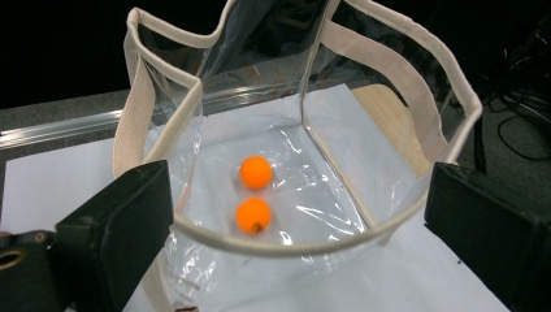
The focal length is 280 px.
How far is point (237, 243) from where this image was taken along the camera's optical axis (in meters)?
0.106

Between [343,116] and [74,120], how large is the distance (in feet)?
3.908

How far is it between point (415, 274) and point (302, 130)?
0.765 ft

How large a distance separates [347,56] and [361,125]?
17.0 cm

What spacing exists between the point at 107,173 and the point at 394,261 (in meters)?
0.364

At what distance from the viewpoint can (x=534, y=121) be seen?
1.396 meters

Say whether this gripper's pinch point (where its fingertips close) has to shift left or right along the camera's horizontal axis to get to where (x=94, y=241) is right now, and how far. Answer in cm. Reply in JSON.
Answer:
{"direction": "left", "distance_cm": 4.4}

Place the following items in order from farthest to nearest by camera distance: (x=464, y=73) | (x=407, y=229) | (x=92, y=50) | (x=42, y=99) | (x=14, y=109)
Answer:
(x=464, y=73)
(x=14, y=109)
(x=42, y=99)
(x=92, y=50)
(x=407, y=229)

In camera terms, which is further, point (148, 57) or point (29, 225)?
point (29, 225)

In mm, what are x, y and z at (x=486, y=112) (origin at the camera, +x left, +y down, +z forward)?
(-1072, -217, 1419)

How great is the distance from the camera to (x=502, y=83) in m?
1.423

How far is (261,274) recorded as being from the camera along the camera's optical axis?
0.991ft

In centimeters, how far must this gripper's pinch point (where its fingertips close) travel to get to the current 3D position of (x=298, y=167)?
27.4

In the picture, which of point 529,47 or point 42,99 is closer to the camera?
point 42,99

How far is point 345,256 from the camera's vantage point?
32.0 centimetres

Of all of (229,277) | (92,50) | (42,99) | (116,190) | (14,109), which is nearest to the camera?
(116,190)

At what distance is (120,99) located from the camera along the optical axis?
1295 mm

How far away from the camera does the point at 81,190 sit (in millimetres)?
341

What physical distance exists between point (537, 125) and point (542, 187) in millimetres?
394

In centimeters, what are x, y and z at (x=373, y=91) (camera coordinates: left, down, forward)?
(-17.3, -11.2, 49.6)

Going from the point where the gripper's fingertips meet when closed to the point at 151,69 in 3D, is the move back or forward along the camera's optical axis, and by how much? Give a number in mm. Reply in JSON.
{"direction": "forward", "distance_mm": 99}

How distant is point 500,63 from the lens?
1350mm

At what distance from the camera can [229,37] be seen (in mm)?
276

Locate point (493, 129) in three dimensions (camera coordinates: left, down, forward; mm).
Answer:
(-1055, -126, 1355)

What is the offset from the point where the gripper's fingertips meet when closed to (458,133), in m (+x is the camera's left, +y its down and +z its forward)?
(-0.098, -0.019, 0.051)

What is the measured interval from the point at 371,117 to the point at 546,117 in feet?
5.033
